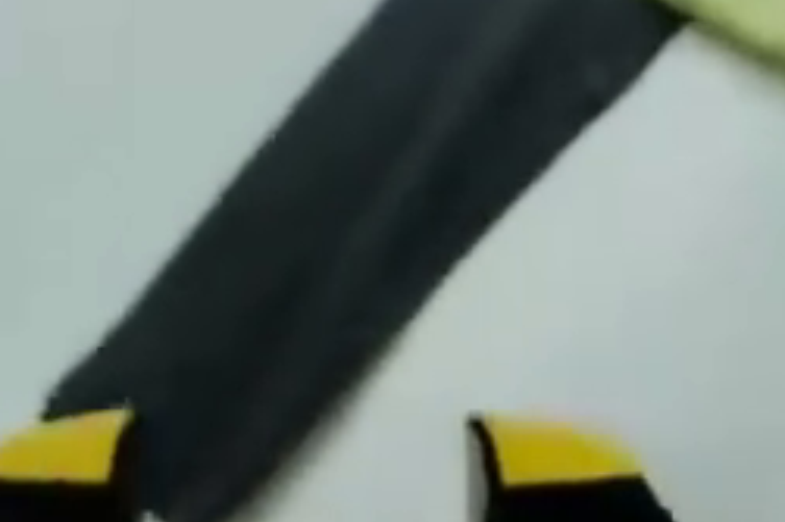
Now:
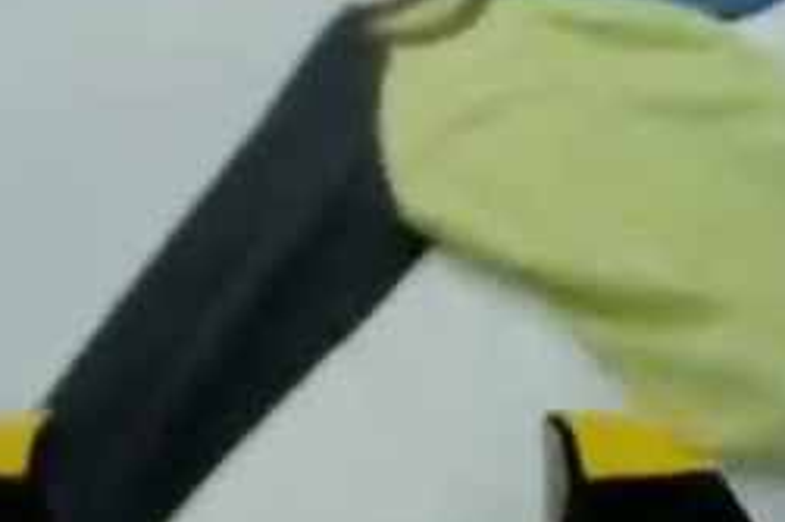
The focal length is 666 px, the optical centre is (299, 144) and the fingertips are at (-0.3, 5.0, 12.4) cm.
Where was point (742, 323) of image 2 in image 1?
out of view
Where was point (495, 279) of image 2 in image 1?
[751, 65]
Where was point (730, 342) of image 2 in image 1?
out of view
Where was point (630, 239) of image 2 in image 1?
out of view
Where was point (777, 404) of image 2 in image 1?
out of view
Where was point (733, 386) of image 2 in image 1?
out of view
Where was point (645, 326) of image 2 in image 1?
out of view
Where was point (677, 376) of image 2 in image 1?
out of view
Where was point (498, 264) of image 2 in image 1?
[755, 48]
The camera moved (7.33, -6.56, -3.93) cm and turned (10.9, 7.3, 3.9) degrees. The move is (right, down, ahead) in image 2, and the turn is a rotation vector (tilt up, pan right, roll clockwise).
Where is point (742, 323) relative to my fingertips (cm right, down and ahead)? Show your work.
Same point in image 1: out of view, so can't triangulate
Depth ≈ 25.0 cm
Right of the camera ≈ 20.5 cm
Down from the camera ≈ 8.3 cm
Offset = (right, down, depth) − fingertips = (20.5, 8.3, 25.0) − (-0.3, 5.0, 12.4) = (20.8, 3.3, 12.6) cm
Is that point where the fingertips would close? no
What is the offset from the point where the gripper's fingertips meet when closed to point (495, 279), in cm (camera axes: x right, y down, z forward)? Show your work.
Same point in image 1: (751, 65)
Lens distortion: too large to triangulate
Depth ≈ 31.8 cm
Right of the camera ≈ 9.8 cm
Down from the camera ≈ 6.8 cm
Offset = (right, down, depth) − fingertips = (9.8, 6.8, 31.8) − (-0.3, 5.0, 12.4) = (10.1, 1.8, 19.4) cm
Is that point where the fingertips would close? no
